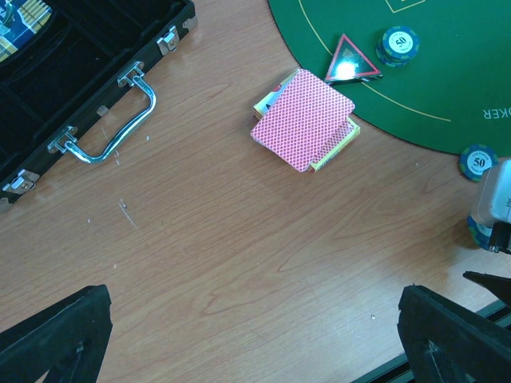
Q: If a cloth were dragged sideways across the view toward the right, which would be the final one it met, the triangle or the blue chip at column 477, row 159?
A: The blue chip.
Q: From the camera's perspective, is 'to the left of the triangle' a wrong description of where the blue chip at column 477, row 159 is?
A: Yes.
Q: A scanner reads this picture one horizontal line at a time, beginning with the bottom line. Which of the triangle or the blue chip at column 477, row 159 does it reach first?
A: The blue chip.
